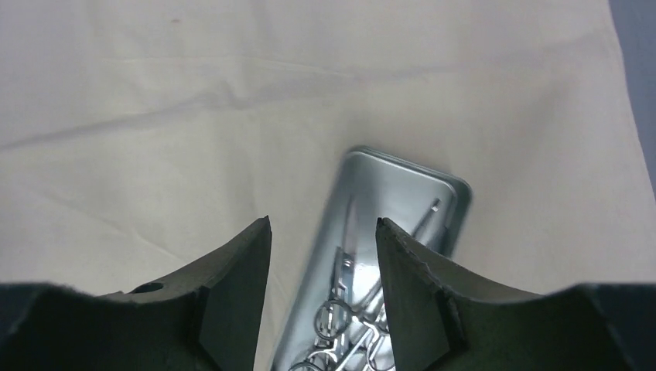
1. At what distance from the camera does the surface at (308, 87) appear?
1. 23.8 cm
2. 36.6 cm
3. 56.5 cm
1.
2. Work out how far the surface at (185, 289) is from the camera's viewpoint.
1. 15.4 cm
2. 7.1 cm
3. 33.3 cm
2.
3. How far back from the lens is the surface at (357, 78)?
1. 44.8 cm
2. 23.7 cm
2.
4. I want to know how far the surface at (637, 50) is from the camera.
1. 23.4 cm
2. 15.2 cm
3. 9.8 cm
1.
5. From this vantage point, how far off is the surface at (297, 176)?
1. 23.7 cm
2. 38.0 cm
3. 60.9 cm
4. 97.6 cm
1.
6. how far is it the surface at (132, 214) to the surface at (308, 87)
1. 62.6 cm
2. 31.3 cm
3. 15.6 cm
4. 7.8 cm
3.
